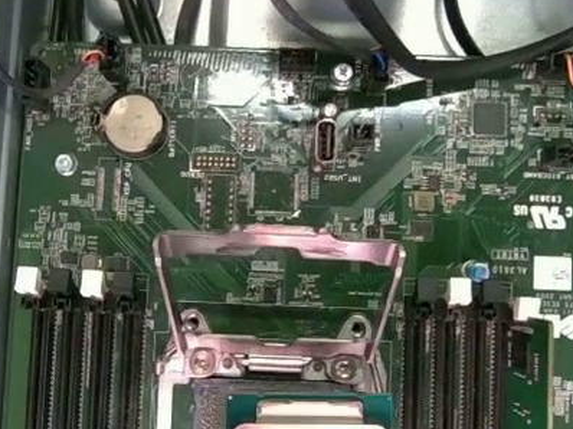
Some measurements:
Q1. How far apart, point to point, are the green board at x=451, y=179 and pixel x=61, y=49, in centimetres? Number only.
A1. 14.5

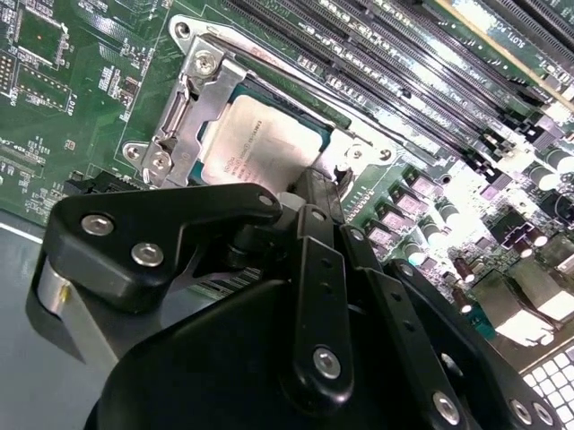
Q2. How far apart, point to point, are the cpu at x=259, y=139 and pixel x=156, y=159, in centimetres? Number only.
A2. 4.6

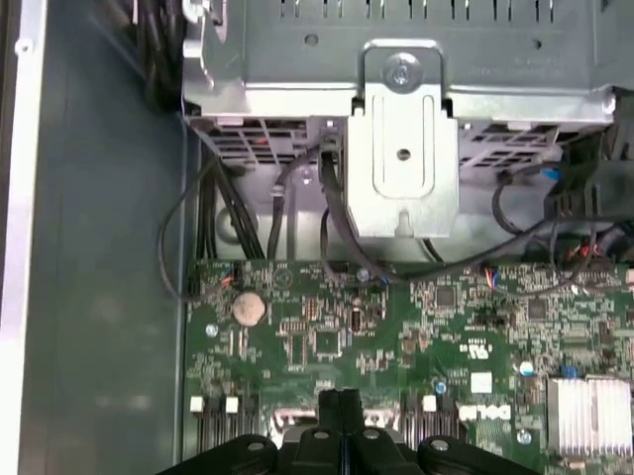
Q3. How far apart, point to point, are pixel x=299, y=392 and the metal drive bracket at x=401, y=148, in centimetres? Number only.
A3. 16.1

